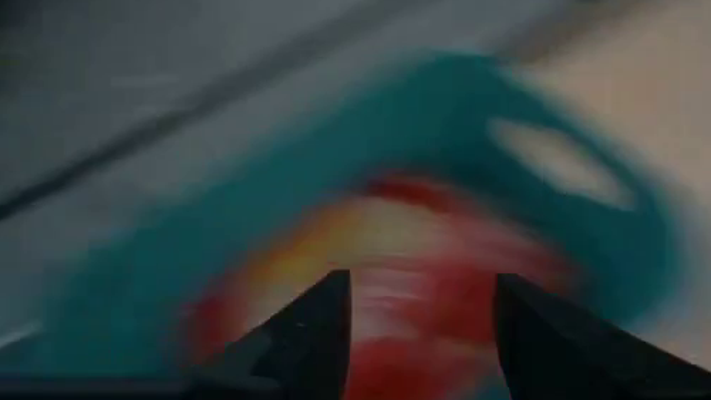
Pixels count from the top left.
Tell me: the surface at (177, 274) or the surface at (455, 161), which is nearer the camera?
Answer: The surface at (177, 274) is the nearer one.
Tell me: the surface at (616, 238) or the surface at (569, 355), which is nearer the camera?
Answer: The surface at (569, 355) is the nearer one.
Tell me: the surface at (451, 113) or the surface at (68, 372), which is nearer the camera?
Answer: The surface at (68, 372) is the nearer one.
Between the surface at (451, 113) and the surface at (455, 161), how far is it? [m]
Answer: About 0.038 metres.
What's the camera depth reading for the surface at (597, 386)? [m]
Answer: Looks like 0.060 metres.
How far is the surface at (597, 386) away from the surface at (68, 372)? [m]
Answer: Approximately 0.242 metres.
